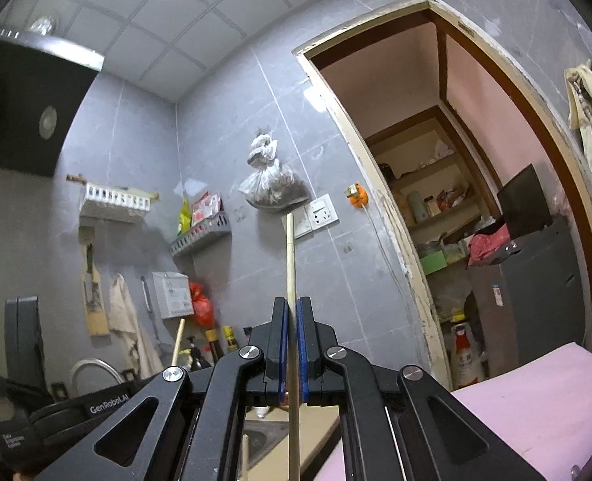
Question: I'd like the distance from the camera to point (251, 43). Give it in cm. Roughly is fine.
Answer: Around 99 cm.

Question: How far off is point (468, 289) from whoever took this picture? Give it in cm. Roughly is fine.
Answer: Maybe 151 cm.

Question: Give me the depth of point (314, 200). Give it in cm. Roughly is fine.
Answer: 74 cm or so.

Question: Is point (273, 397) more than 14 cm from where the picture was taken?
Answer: nope

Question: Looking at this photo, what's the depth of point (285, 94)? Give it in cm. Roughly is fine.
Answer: It's 84 cm away.

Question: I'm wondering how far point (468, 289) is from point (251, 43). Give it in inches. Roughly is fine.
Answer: About 86 in apart.

